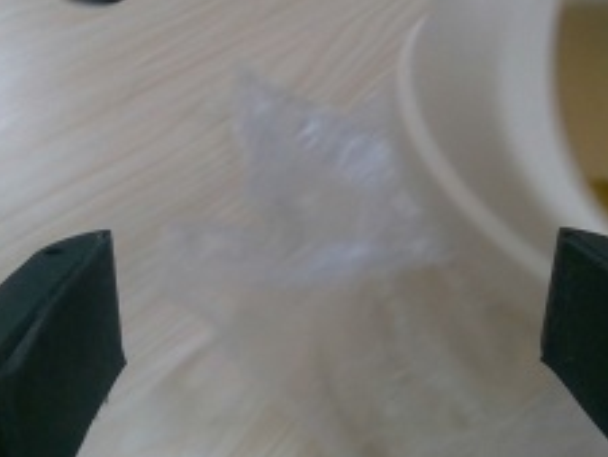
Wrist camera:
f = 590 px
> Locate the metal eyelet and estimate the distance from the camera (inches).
can't see any metal eyelet
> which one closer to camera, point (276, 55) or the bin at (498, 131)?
the bin at (498, 131)
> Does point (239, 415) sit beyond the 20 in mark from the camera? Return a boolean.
false
